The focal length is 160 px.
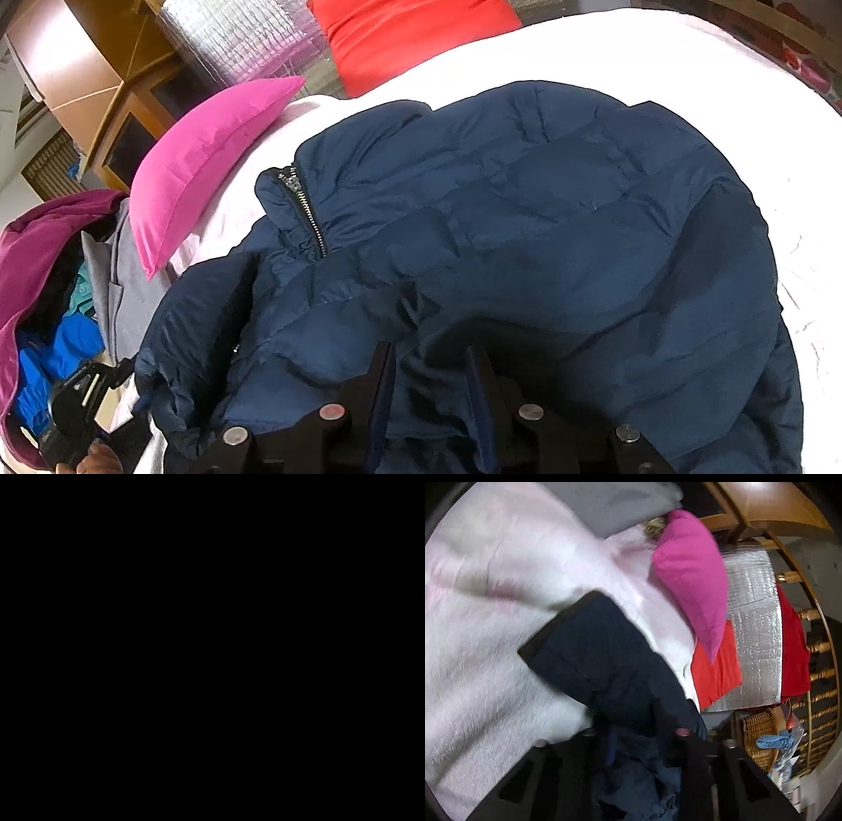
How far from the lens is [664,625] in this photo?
1.270 ft

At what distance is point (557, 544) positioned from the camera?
0.14 m

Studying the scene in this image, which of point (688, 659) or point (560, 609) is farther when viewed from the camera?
point (688, 659)

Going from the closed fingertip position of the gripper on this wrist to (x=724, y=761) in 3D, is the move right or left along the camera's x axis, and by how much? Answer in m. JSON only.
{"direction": "right", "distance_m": 0.044}

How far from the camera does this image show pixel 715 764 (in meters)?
0.06

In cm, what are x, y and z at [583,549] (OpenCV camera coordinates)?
(-7.3, -16.6, 18.7)

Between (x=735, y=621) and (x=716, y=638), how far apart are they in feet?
1.68

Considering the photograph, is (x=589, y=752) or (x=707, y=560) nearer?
(x=589, y=752)

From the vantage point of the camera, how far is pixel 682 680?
507mm

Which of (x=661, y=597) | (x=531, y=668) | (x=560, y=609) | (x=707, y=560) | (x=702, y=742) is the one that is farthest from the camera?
(x=661, y=597)

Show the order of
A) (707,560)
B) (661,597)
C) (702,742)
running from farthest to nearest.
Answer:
(661,597), (707,560), (702,742)

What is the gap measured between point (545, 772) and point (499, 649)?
8.3cm

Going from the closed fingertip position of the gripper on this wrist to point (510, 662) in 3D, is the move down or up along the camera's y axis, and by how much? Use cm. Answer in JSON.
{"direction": "up", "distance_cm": 3.4}

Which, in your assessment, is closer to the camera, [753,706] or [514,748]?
[514,748]

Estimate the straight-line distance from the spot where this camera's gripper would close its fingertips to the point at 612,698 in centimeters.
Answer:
1.8

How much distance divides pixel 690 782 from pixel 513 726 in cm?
10.8

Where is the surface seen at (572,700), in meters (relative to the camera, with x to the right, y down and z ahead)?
(-0.053, 0.034, 0.130)

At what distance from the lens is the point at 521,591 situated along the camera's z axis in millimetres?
98

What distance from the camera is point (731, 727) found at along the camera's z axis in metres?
0.87

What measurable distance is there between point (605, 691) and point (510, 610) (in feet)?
0.33

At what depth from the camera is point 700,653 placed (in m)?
0.67

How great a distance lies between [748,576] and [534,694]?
0.95 m

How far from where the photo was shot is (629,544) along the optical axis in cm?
30.7

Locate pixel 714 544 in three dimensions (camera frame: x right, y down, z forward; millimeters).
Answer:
(198, -282, 273)

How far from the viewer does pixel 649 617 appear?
1.214 ft

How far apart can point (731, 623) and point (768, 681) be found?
46.6cm

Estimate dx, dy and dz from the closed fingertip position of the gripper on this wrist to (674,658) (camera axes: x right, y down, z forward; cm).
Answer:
(11.4, -4.2, 30.5)
